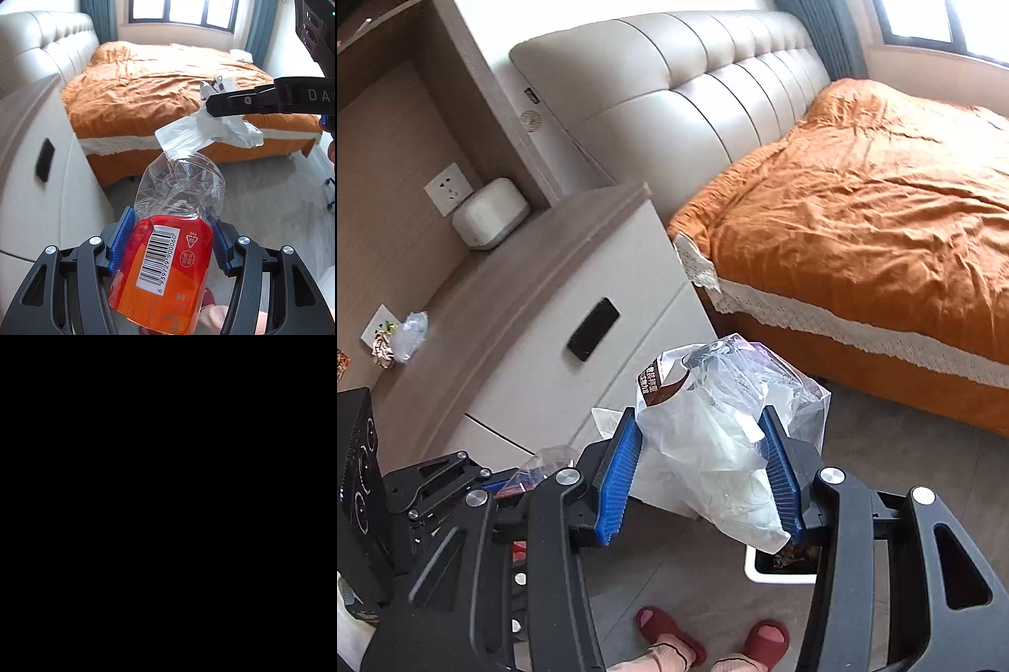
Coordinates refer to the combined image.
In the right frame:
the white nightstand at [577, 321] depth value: 347 millimeters
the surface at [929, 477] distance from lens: 589 millimeters
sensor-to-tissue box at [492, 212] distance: 436 millimeters
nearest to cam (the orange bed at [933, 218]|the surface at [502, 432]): the surface at [502, 432]
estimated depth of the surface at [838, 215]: 590 millimeters
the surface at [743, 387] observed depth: 111 millimeters
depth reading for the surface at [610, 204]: 350 millimeters
